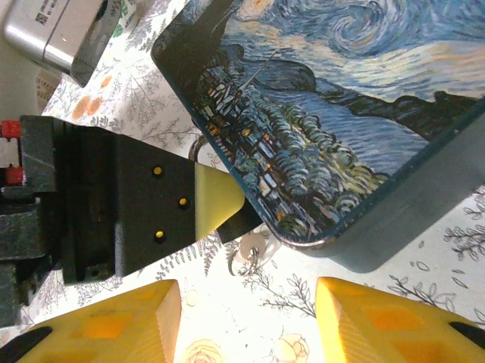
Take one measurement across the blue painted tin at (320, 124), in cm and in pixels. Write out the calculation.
Real size ≈ 9.7 cm
Endpoints: (196, 124), (468, 124)
Size in pixels = 468 - 196 = 272 px
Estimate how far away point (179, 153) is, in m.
0.255
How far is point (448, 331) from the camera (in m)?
0.060
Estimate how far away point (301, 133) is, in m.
0.102
